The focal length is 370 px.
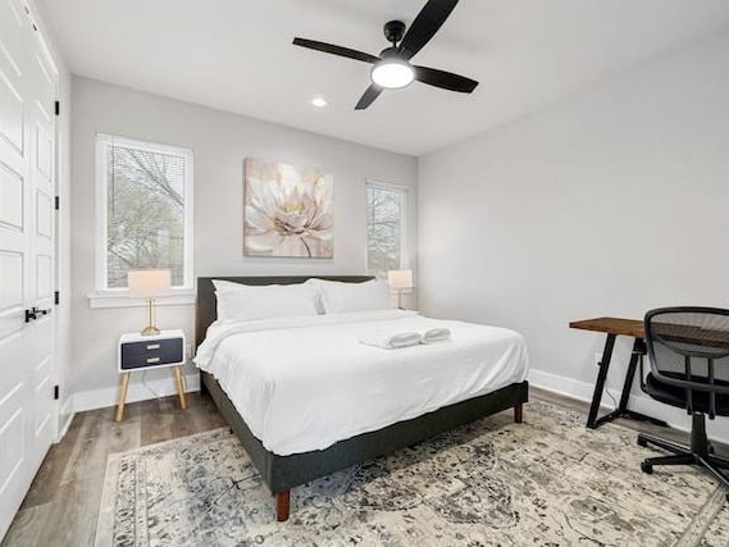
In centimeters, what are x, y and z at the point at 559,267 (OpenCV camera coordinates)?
(190, -6, 352)

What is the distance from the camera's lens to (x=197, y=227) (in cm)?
363

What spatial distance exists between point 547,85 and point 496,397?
2696 mm

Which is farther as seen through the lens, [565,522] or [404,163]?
[404,163]

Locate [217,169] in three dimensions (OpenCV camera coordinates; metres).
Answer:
(-1.48, -1.04, 3.73)

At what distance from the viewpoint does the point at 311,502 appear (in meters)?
1.91

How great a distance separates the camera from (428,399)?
2.23 metres

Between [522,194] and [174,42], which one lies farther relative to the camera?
[522,194]

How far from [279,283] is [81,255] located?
1691 millimetres

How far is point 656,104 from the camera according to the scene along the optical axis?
9.27 feet

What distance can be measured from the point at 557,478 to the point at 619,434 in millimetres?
917

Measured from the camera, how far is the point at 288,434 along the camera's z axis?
5.66ft

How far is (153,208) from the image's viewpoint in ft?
11.4

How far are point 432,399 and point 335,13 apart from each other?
2.50m

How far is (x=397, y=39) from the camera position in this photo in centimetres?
246

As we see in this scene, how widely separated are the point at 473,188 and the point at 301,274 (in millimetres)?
2289

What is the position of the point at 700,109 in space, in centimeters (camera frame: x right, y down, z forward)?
(246, -120, 261)

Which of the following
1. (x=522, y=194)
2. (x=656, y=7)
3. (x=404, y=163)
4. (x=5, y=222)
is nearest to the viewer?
(x=5, y=222)

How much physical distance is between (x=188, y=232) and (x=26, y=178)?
170cm

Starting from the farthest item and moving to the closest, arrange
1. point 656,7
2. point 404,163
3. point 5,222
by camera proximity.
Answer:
point 404,163 → point 656,7 → point 5,222

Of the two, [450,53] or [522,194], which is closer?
[450,53]

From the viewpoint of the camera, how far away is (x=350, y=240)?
4.61 m

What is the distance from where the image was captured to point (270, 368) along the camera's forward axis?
1.86m
